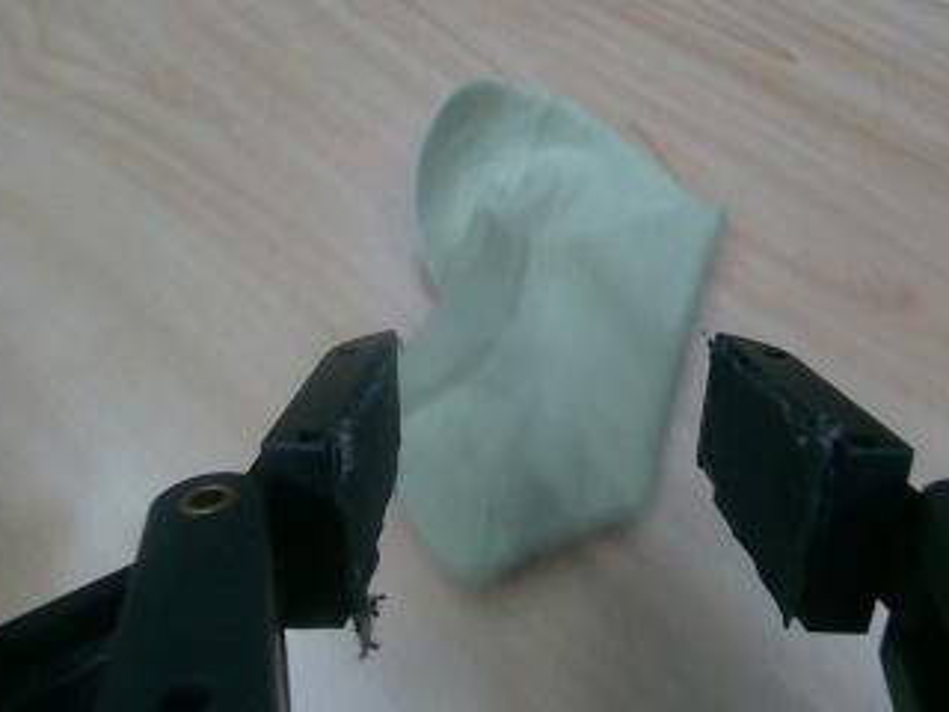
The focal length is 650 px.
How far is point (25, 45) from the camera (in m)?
0.24
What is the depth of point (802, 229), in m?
0.19
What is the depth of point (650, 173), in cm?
19.8
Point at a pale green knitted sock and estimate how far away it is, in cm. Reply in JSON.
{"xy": [564, 235], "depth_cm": 19.2}
